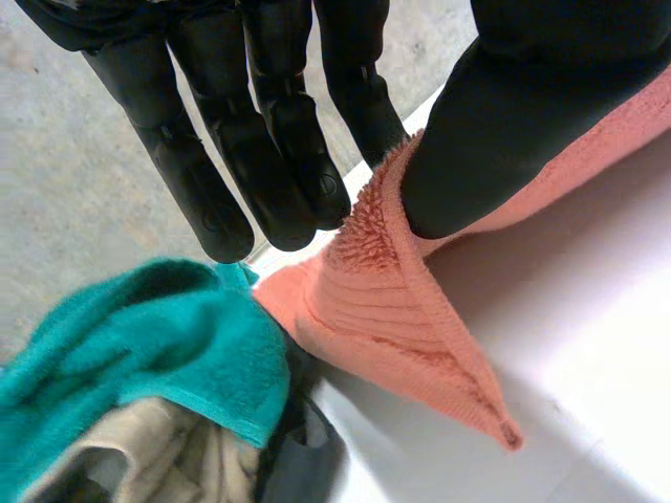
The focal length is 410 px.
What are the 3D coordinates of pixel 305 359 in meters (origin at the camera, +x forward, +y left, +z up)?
(0.294, 0.022, -0.075)

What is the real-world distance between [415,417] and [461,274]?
10.8 centimetres

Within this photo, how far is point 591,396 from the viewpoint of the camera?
179 mm

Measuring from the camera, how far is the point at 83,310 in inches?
10.46

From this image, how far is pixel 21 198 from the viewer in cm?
53.2

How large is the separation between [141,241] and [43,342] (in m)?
0.36

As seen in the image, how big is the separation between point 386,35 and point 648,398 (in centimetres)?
63.9

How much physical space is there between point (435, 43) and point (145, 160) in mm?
500

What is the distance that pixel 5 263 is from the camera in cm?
54.2

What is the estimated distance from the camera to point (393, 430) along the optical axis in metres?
0.23

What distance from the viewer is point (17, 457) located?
229 millimetres

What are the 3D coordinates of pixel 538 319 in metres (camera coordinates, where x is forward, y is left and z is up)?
(0.224, -0.111, -0.035)

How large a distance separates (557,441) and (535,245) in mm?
129

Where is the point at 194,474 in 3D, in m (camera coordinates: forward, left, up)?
(0.216, 0.075, -0.116)

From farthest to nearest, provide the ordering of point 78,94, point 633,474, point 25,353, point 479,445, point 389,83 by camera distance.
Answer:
point 389,83 > point 78,94 > point 25,353 > point 479,445 > point 633,474

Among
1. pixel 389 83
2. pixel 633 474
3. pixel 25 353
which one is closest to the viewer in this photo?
pixel 633 474

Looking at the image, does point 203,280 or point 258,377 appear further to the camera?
point 203,280

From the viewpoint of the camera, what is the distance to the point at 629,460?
15.4 centimetres

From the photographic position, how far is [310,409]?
0.860 feet

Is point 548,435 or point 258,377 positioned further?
point 258,377

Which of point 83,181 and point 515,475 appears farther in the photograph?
point 83,181

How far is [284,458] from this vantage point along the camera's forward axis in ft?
0.70

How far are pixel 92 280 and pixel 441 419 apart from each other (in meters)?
0.55
